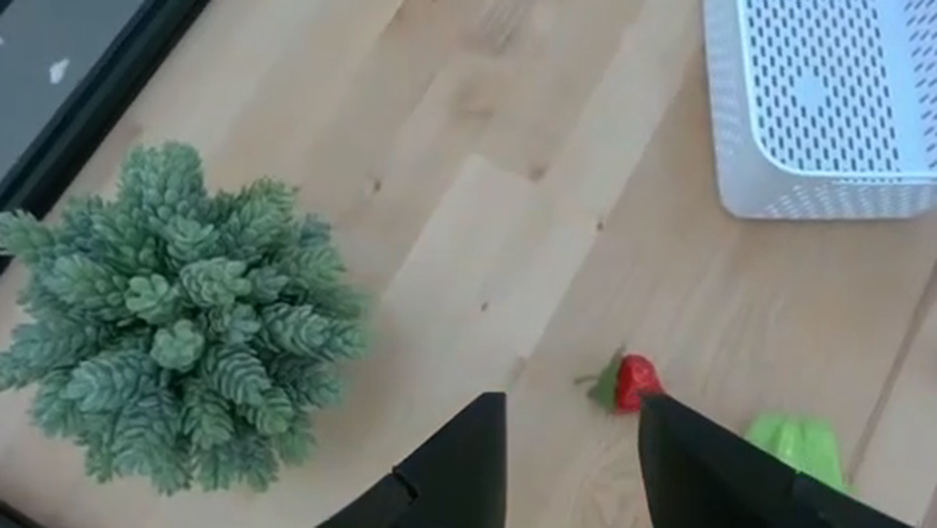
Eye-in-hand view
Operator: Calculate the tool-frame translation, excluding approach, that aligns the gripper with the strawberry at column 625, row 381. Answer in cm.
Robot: right by 4.5 / down by 9.2
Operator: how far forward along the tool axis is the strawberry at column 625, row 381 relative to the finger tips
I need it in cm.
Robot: 20.8
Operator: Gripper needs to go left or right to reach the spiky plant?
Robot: left
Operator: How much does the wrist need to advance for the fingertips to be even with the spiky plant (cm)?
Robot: 12.1
